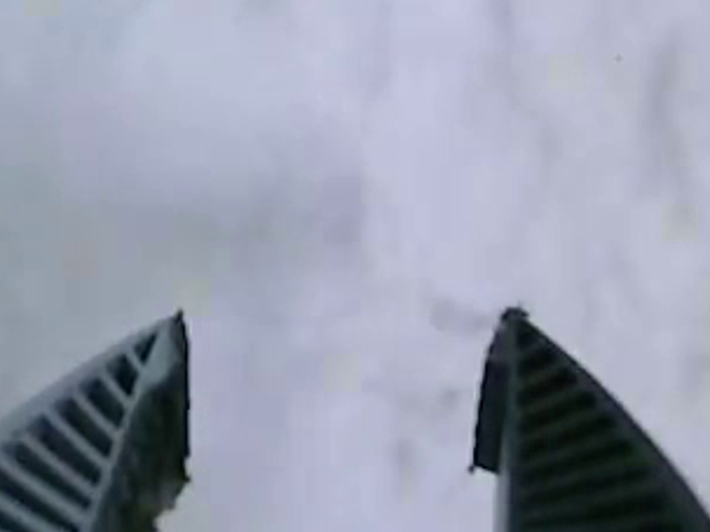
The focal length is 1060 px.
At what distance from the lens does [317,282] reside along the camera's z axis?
0.153 metres

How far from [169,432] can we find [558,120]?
0.073m

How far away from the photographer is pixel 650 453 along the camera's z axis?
10.6 centimetres

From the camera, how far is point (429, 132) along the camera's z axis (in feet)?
0.503

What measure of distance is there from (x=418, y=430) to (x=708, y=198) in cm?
5.3

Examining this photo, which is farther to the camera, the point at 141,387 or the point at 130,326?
the point at 130,326

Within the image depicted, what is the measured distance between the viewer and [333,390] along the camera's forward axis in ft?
0.505

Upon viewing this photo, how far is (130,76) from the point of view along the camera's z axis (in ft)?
0.491

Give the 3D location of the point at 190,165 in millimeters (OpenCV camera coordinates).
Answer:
(-24, -14, 151)

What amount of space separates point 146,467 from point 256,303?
0.153 feet

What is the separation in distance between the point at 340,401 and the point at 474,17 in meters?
0.059

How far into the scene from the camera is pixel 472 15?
0.502 ft

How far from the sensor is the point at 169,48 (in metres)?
0.150

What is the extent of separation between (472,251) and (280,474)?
0.138 feet

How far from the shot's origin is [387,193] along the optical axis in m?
0.153

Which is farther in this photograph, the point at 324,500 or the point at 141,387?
the point at 324,500

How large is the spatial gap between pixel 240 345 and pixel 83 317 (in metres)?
0.023

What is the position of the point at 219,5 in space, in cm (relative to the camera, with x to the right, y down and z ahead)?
(-2.0, -3.8, 15.0)

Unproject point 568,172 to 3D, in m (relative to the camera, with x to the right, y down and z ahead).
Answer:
(0.030, -0.014, 0.155)

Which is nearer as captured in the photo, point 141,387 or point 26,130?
point 141,387

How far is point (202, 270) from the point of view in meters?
0.152
